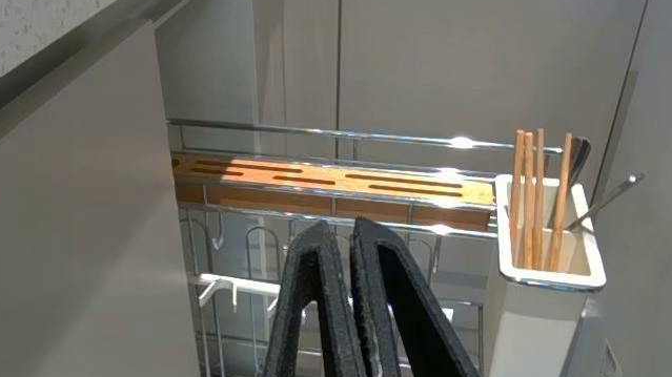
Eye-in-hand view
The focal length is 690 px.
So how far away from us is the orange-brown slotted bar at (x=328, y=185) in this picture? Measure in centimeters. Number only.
67.4
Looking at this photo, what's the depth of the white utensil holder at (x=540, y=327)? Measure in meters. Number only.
0.576
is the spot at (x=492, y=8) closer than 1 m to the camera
Yes.
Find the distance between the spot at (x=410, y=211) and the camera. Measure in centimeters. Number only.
66.3
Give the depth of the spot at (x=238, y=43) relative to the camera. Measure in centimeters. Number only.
74.0
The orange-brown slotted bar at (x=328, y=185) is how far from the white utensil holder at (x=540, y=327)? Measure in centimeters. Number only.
23.6
